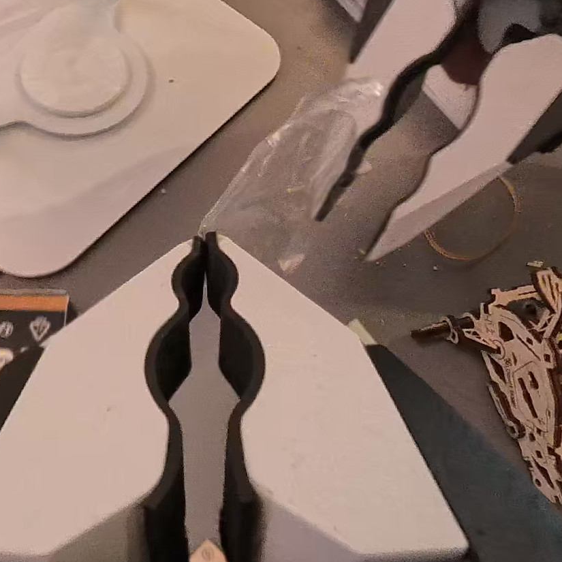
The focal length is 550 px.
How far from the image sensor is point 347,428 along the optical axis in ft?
0.27

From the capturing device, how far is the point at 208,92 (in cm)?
33.5

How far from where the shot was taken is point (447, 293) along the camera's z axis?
31.6cm

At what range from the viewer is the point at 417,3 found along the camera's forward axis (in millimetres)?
215

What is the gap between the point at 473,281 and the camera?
0.32m

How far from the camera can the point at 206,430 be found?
0.845 ft
